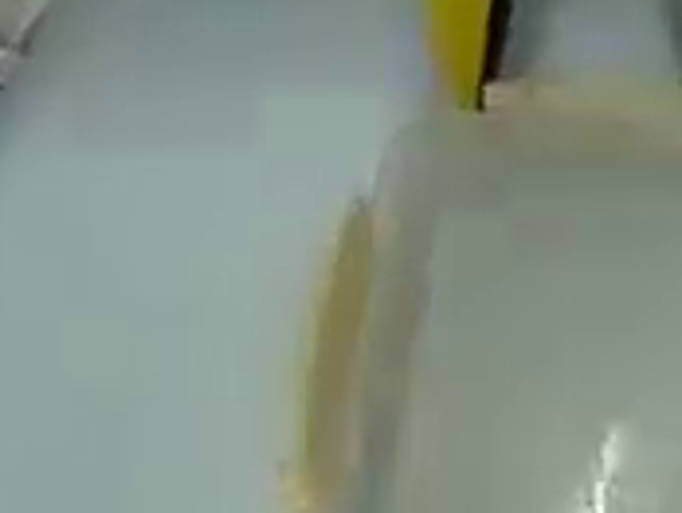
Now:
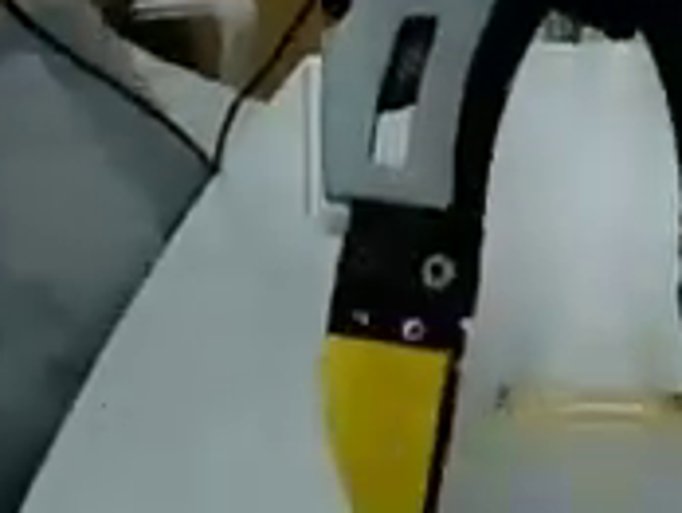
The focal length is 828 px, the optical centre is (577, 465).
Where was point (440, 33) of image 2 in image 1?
moved
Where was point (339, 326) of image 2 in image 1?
moved
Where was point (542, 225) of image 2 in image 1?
[337, 122]
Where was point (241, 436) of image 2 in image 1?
out of view
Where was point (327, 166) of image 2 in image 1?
moved
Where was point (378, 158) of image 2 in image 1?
moved
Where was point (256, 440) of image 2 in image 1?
out of view
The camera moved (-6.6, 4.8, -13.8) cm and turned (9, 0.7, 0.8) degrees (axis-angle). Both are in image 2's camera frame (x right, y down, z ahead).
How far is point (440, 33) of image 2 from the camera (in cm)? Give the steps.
Same point in image 1: it moved, so can't triangulate
Depth by eye ≈ 12.3 cm
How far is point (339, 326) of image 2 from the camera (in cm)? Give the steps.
Same point in image 1: it moved, so can't triangulate
Depth by eye ≈ 12.9 cm
